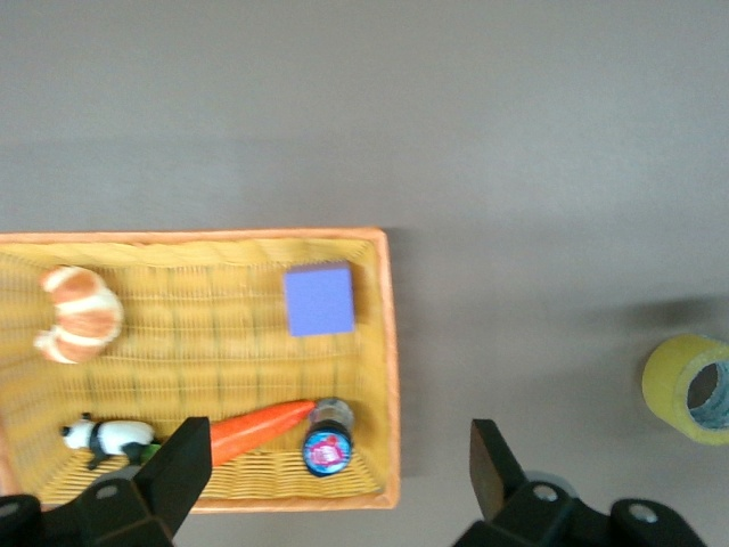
Which direction, left or right, aligns the end effector with the carrot at pixel x=260, y=429? Answer: left
fingers to the small panda at pixel x=108, y=437 how far
Use centimeters. Answer: 40.6 cm
Question for the scene: gripper goes 70 cm ahead in its facing direction — is the carrot at pixel x=260, y=429 still beyond it? Answer: no
